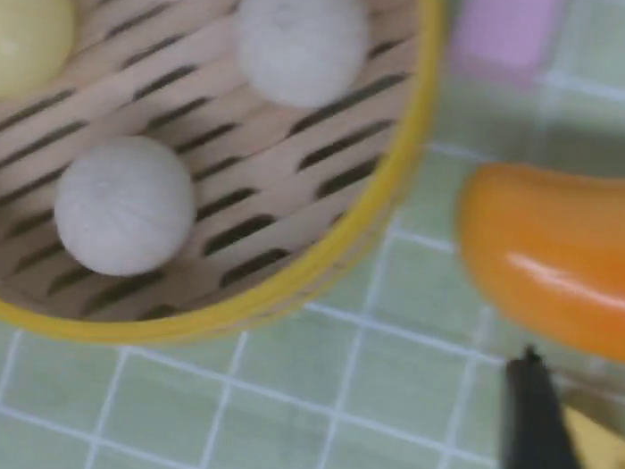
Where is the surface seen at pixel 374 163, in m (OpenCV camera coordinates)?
(0.025, -0.029, 0.322)

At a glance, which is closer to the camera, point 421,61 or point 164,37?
point 421,61

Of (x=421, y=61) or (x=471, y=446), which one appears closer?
(x=421, y=61)

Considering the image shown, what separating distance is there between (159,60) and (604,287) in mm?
202

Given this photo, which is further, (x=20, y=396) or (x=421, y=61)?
(x=20, y=396)

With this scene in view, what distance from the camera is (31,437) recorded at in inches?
14.72

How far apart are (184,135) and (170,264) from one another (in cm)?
5.4

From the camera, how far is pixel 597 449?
0.978 feet

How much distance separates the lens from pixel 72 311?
0.332m

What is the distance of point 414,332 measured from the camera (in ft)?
1.151

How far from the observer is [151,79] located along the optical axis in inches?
13.60

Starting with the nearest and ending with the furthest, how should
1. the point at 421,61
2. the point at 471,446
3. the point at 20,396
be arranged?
the point at 421,61
the point at 471,446
the point at 20,396

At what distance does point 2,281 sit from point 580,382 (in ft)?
0.786

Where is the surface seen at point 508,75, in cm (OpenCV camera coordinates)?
(8.1, -6.5, 32.9)

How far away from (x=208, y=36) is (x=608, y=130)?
176 millimetres

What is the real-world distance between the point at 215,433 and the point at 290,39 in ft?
0.569

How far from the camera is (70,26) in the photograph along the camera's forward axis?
33.4cm

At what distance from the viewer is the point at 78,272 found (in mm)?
337

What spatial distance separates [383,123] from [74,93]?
0.135 metres

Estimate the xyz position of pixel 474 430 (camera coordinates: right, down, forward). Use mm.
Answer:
(69, 83, 341)

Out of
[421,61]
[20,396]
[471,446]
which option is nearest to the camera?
[421,61]

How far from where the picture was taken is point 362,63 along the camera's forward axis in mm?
318

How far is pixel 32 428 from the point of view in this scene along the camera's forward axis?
14.74 inches
